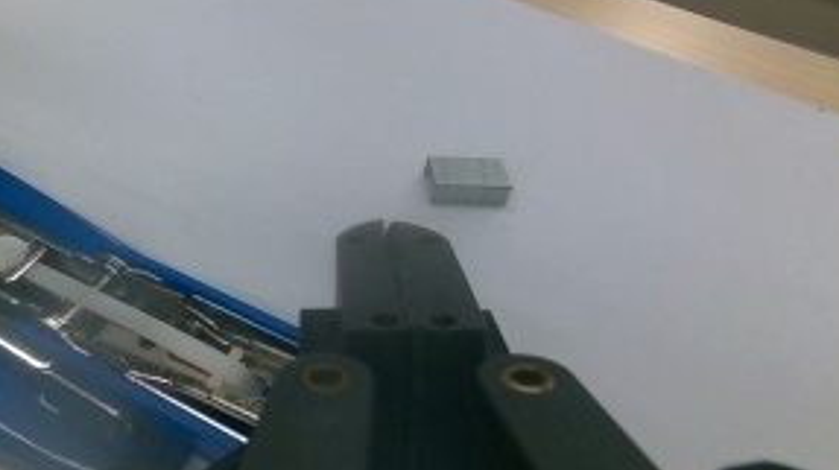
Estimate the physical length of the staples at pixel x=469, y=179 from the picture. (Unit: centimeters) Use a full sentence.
The length of the staples at pixel x=469, y=179 is about 2.5 centimeters.
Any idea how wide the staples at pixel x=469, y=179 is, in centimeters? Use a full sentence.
Width-wise, the staples at pixel x=469, y=179 comes in at 1.4 centimeters.
